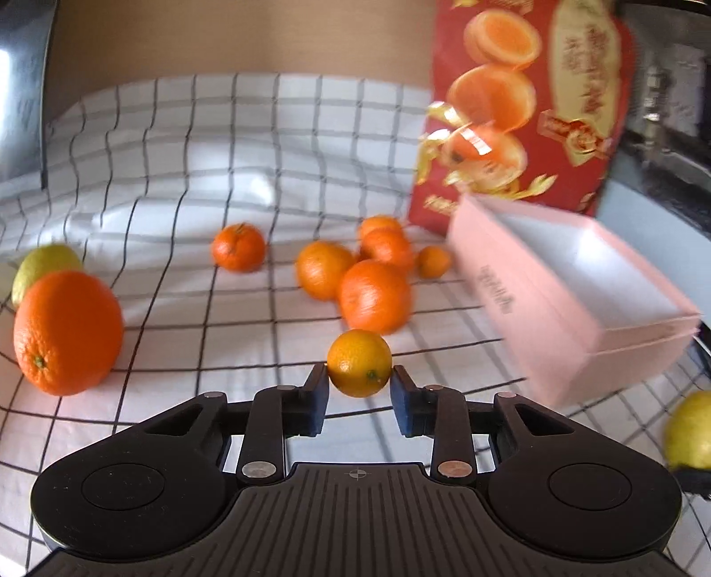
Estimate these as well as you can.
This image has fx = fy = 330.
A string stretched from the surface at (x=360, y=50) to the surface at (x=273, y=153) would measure 16 cm.
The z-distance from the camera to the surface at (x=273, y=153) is 30 cm.
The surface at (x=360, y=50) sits 30 cm from the camera.
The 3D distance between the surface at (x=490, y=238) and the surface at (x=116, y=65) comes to 43 cm.
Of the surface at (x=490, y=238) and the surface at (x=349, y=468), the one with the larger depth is the surface at (x=490, y=238).
